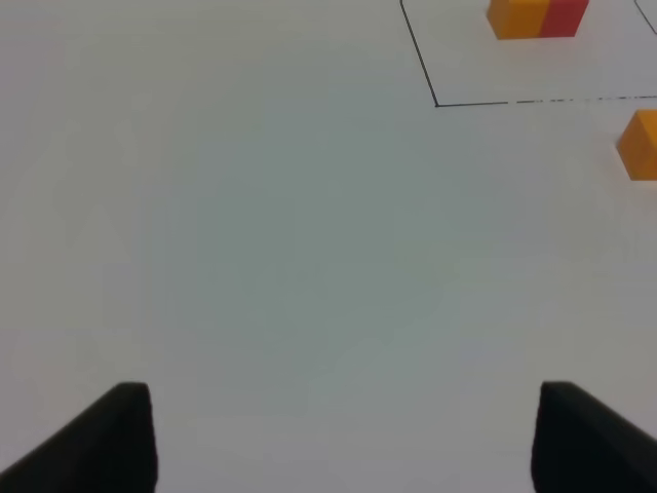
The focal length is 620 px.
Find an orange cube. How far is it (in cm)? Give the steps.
Pixel: (638, 144)
Edges: (637, 111), (637, 180)
Span in pixels = 180 - 111 = 69 px
Actual span ≈ 5.2 cm
Depth = focal length * actual span / span in pixels = 620 * 5.2 / 69 = 46.7 cm
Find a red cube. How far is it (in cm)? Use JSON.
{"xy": [555, 25], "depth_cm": 57.7}
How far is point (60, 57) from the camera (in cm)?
52.0
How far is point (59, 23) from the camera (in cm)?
54.7
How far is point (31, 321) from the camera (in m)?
0.368
